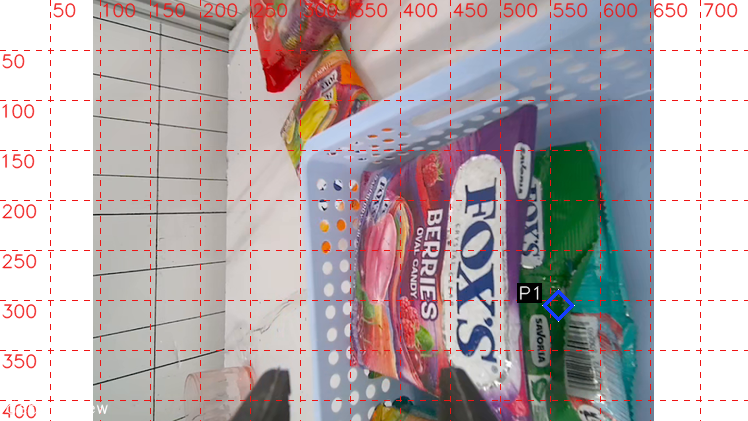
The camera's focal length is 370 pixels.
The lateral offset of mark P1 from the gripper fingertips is 9.5 centimetres right.
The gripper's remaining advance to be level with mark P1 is 7.4 centimetres.
